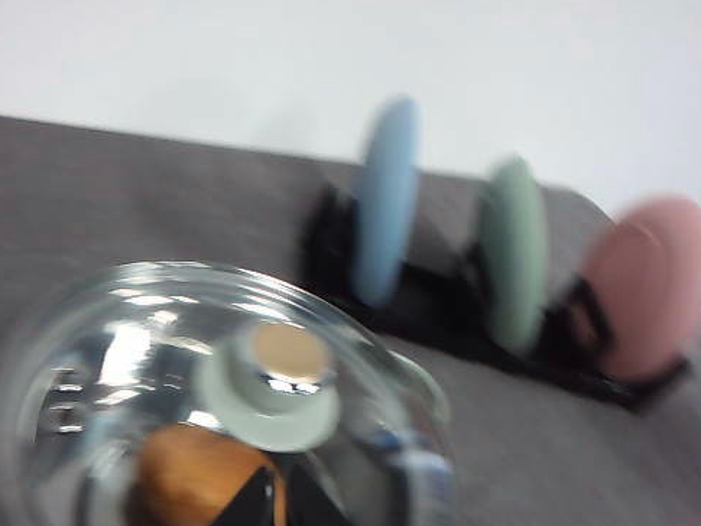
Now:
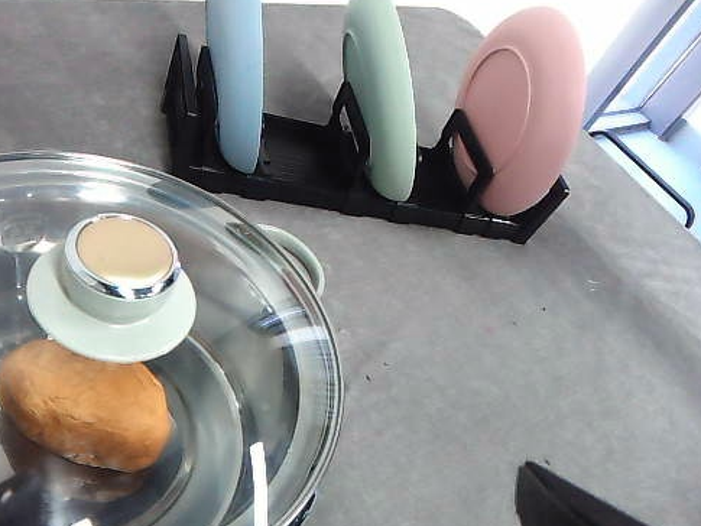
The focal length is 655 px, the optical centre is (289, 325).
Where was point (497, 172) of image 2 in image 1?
[618, 342]
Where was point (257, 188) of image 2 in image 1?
[382, 324]
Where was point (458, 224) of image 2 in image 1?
[571, 384]
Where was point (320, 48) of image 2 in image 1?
[449, 211]
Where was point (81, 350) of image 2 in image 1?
[234, 430]
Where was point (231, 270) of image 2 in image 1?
[358, 389]
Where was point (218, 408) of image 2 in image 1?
hidden
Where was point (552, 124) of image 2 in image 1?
[676, 302]
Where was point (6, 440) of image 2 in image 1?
[135, 509]
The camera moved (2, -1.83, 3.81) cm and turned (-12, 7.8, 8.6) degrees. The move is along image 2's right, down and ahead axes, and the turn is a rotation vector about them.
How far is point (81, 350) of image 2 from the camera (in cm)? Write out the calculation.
Match in image 1: (234, 430)
Lens distortion: small
Without the rotation = (234, 430) rotated by (12, -7.8, -8.6) degrees = (150, 307)
Disparity in x = 150 − 81 = 69 px
Pixels from centre = 150 − 289 = -139 px
Depth = (focal length × move right − pixels from centre × move ahead) ÷ disparity = (655 × 2 − (-139) × 3.81) ÷ 69 = (1310 − (-529.59)) ÷ 69 = 1839.59 ÷ 69 = 26.7 cm
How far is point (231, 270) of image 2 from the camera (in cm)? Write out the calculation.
Match in image 1: (358, 389)
Lens distortion: small
Without the rotation = (358, 389) rotated by (12, -7.8, -8.6) degrees = (267, 247)
Disparity in x = 267 − 231 = 36 px
Pixels from centre = 267 − 289 = -22 px
Depth = (focal length × move right − pixels from centre × move ahead) ÷ disparity = (655 × 2 − (-22) × 3.81) ÷ 36 = (1310 − (-83.82)) ÷ 36 = 1393.82 ÷ 36 = 38.7 cm
